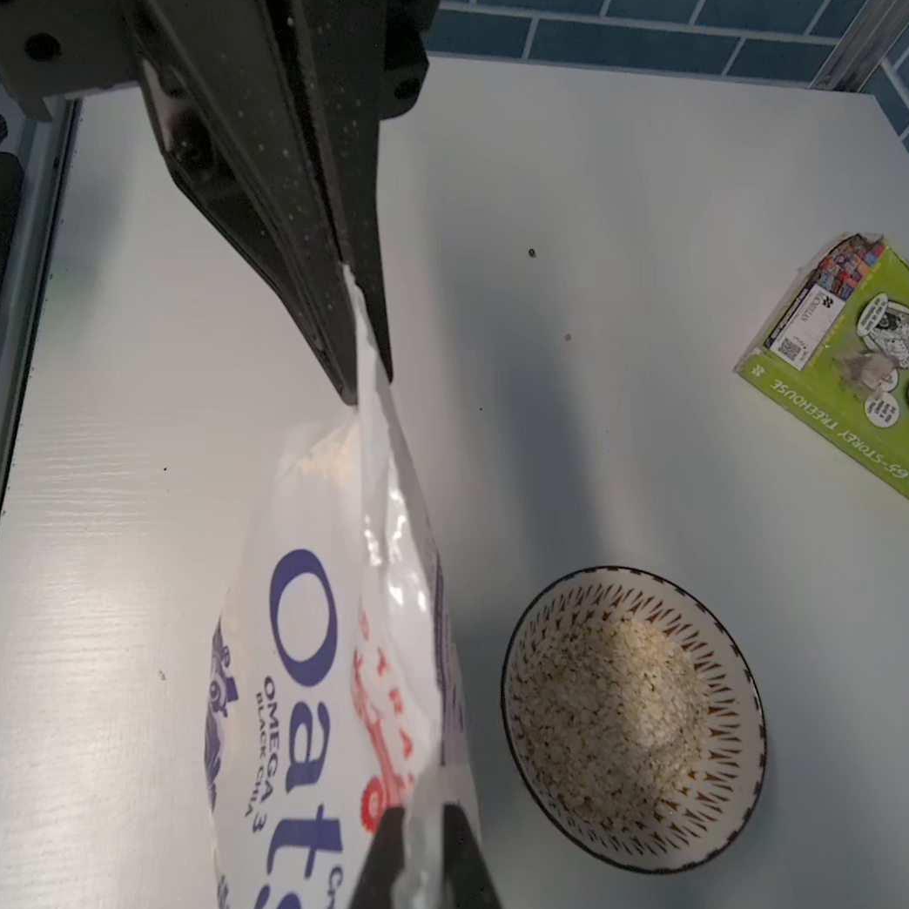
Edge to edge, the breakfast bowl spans 0.11 meters.
